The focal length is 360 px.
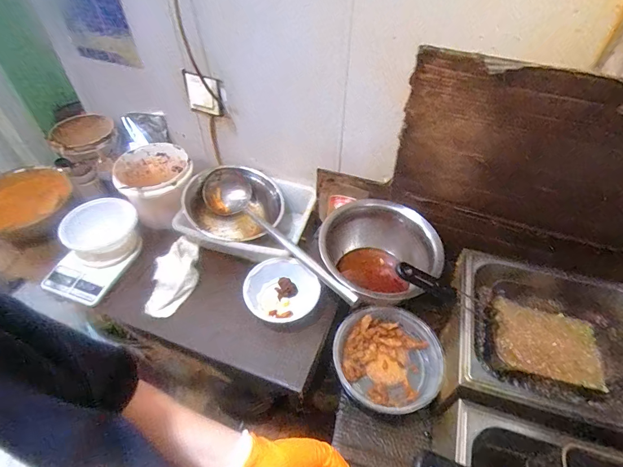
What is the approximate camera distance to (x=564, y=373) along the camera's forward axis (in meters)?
0.636

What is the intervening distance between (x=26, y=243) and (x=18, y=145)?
116.4cm

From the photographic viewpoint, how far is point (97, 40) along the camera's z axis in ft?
3.050

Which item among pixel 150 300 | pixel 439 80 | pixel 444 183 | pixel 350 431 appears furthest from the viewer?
pixel 150 300

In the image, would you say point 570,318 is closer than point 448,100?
No

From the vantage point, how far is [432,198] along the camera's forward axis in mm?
799

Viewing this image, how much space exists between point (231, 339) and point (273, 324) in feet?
0.318

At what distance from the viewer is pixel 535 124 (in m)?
0.567

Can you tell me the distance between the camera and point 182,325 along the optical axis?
2.660ft

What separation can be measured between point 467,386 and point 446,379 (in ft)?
0.251

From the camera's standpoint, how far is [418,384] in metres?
0.687

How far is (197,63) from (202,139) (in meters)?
0.216

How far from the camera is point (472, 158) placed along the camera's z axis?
0.664 m

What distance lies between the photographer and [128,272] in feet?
2.833

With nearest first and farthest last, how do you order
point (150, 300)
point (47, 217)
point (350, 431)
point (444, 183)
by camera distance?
point (350, 431), point (444, 183), point (150, 300), point (47, 217)

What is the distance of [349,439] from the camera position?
66.0cm

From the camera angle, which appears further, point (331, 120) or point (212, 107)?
point (331, 120)

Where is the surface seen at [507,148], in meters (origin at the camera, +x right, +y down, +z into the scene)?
(0.338, -0.148, 0.626)

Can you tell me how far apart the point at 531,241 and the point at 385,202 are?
1.063ft

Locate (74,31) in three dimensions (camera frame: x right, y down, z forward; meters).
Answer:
(-0.634, -0.541, 0.968)

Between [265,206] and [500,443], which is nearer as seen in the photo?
[500,443]

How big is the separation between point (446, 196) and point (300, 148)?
19.33 inches

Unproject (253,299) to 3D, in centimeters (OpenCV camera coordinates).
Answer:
(-13.4, 15.3, 83.7)
